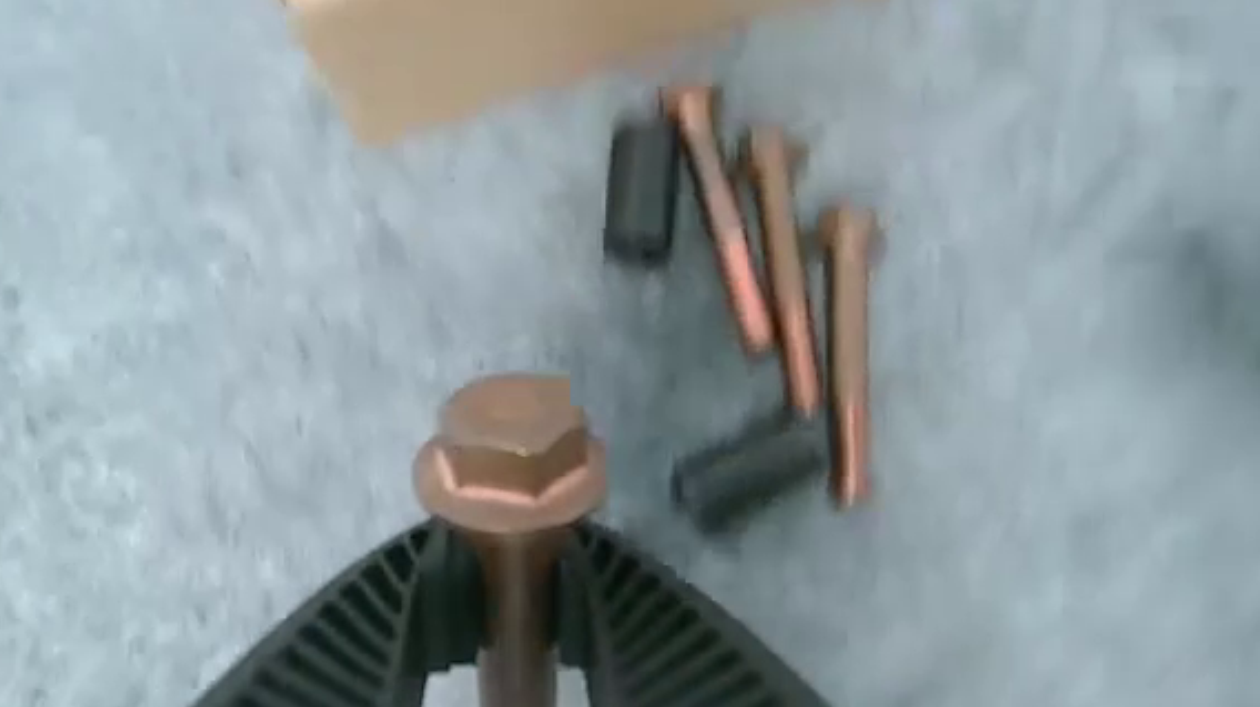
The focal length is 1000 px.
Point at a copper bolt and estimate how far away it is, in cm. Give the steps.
Pixel: (691, 105)
Edge pixels: (685, 88), (771, 346)
Span in pixels = sqrt((771 - 685)^2 + (346 - 88)^2) = 272 px
Actual span ≈ 7.3 cm
Depth = focal length * actual span / span in pixels = 1000 * 7.3 / 272 = 26.8 cm
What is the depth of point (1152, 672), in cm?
23.8
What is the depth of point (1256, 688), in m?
0.236
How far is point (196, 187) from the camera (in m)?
0.285
